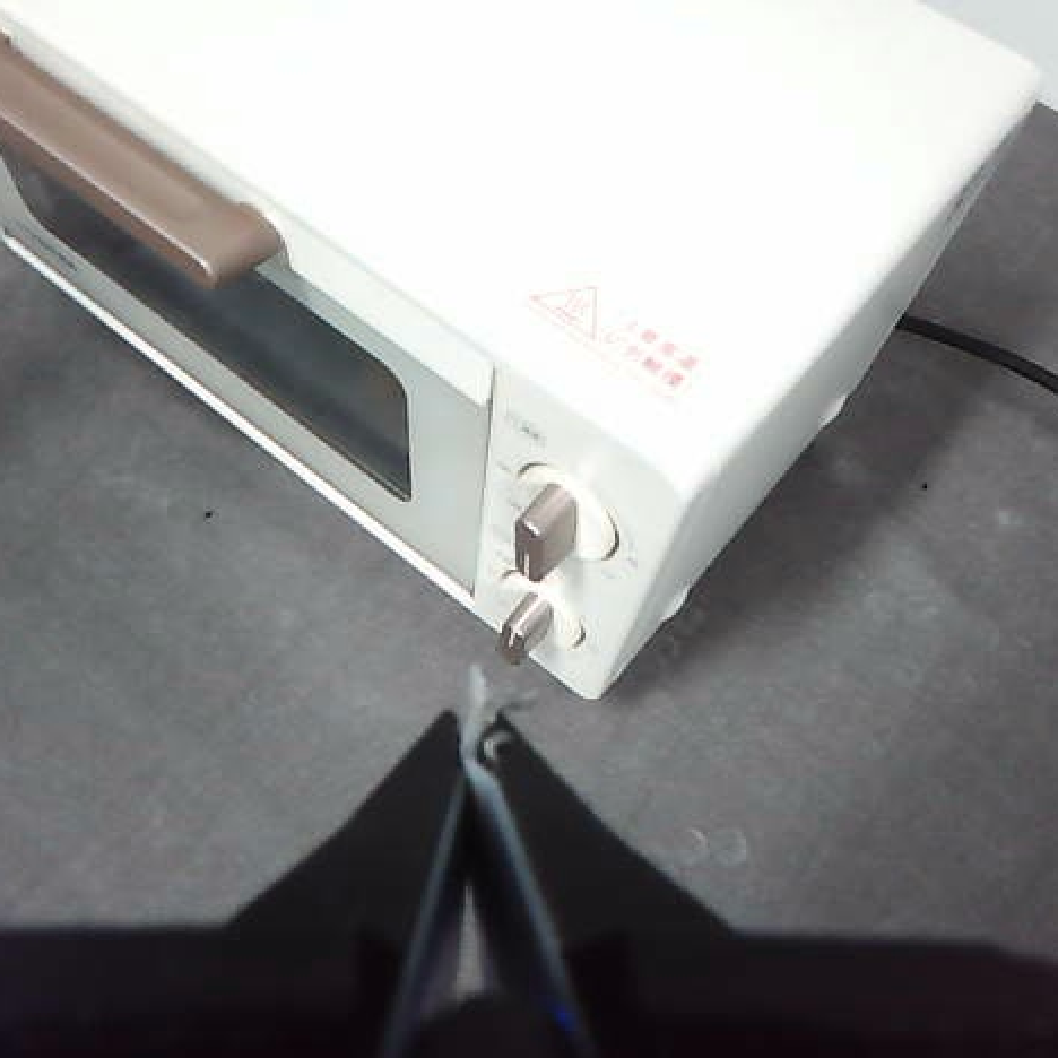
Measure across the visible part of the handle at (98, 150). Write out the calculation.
Physical size: about 2.4 cm
Edge pixels: (72, 188), (116, 125)
Size in the image = sqrt((116 - 72)^2 + (188 - 125)^2) = 77 px
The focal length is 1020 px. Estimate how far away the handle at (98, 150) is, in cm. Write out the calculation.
Distance from the camera = focal length * physical size / size in the image = 1020 * 2.4 / 77 = 31.8 cm
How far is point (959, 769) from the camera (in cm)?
42.9
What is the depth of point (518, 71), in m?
0.308
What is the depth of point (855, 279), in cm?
28.2
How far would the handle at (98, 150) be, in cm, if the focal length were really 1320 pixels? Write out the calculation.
Distance from the camera = focal length * physical size / size in the image = 1320 * 2.4 / 77 = 41.1 cm
